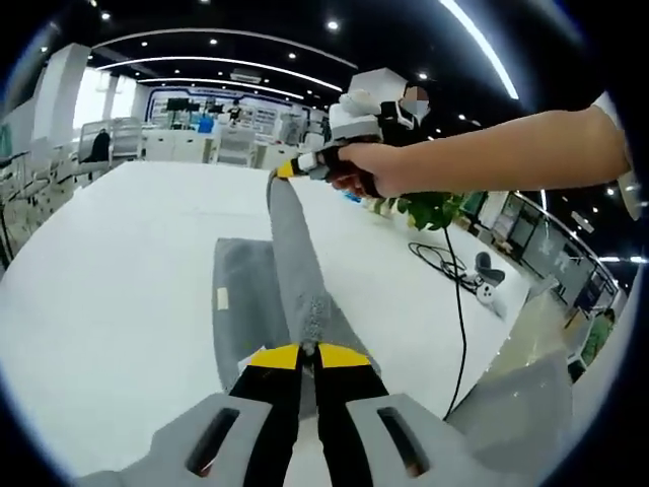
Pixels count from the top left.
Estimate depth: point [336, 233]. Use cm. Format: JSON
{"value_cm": 60.7}
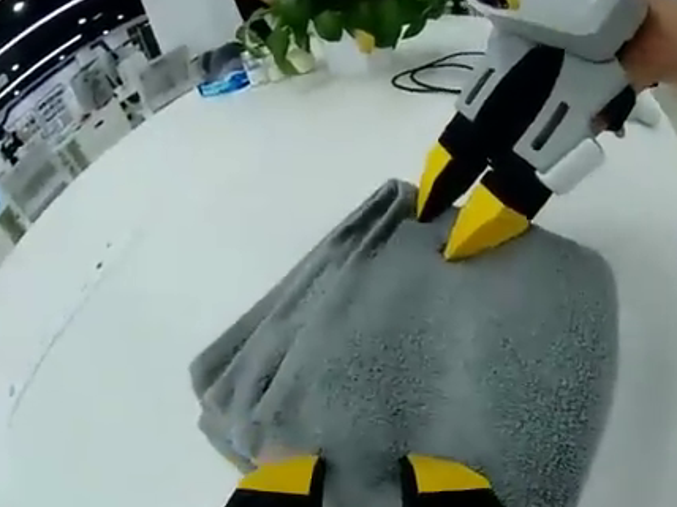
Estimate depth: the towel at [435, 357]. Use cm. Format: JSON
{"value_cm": 13.7}
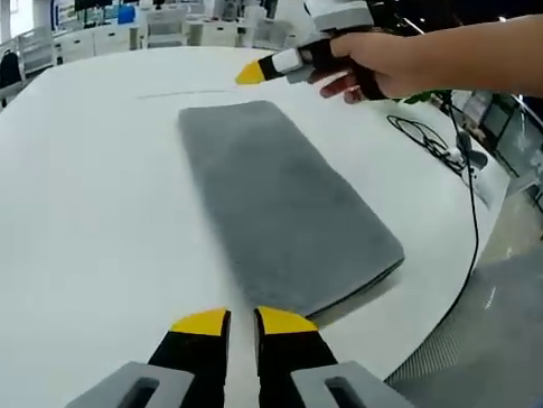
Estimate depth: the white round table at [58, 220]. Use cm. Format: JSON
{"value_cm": 18.0}
